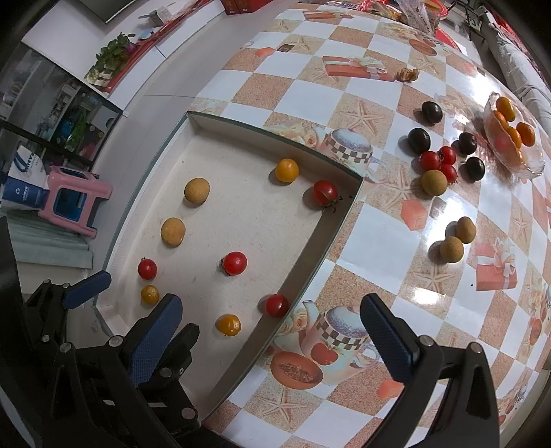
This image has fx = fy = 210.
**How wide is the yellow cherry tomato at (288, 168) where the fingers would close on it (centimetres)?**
2.2

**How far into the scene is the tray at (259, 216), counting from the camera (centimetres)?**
20.2

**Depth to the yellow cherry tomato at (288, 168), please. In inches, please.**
7.3

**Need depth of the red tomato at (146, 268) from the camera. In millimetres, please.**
203

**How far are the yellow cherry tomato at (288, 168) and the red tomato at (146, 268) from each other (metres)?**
0.181

